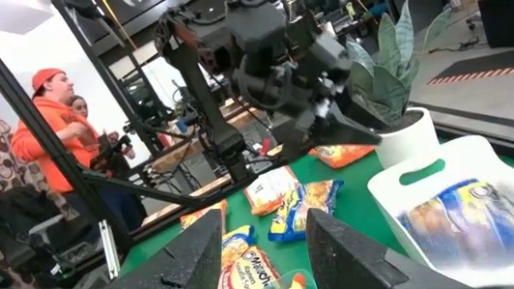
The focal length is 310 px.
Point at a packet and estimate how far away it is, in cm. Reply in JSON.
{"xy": [313, 194], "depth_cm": 52.5}
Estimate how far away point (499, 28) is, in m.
2.915
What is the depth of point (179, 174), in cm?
199.5
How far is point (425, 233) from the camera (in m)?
0.316
